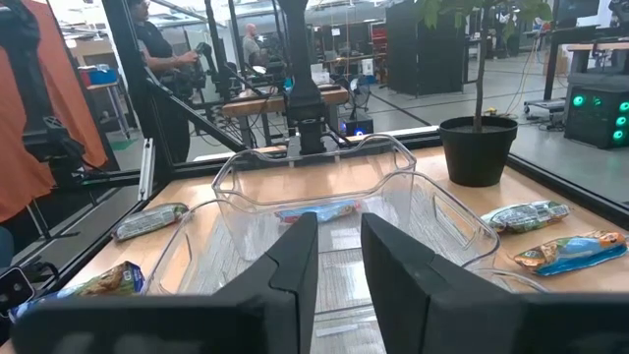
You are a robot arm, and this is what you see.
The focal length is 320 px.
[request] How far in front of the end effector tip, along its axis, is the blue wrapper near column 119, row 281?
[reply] About 197 millimetres, forward only.
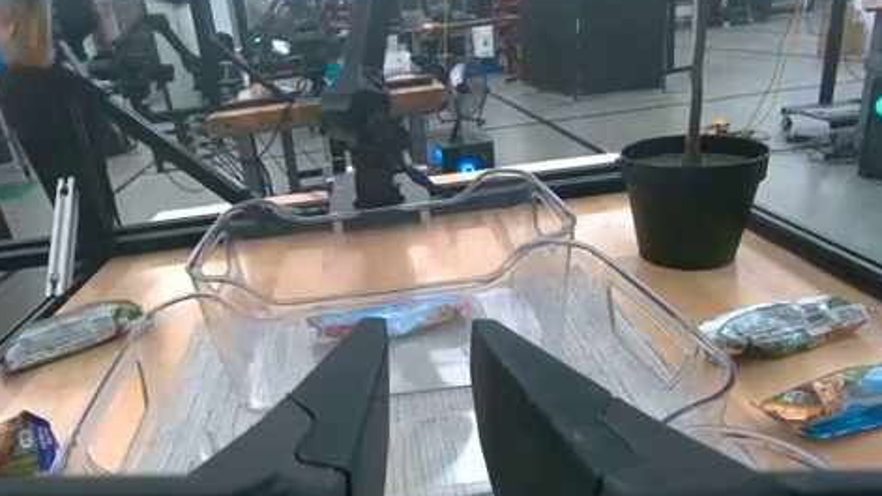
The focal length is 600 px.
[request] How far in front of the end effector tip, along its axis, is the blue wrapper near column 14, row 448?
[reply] About 199 millimetres, forward only.
